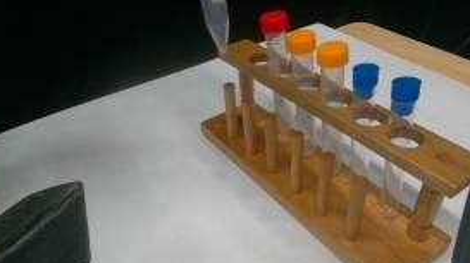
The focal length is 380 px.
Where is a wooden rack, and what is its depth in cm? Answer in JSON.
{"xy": [388, 248], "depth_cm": 25.9}
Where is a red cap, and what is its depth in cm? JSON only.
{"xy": [274, 19], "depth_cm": 28.5}
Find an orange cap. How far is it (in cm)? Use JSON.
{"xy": [333, 54], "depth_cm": 24.5}
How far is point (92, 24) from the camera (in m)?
1.073
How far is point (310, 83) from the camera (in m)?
0.290
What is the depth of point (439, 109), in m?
0.401
